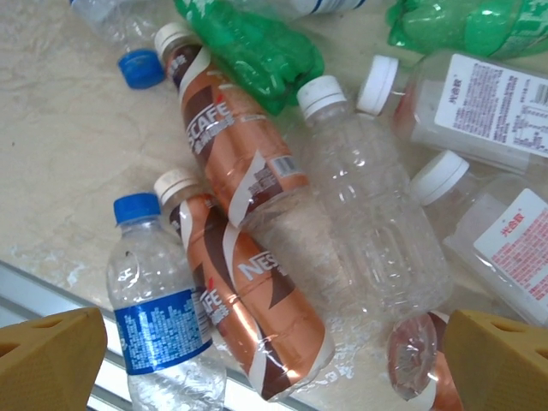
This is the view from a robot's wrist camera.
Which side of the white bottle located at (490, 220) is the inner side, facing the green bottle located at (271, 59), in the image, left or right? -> left
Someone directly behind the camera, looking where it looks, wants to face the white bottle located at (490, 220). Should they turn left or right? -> right
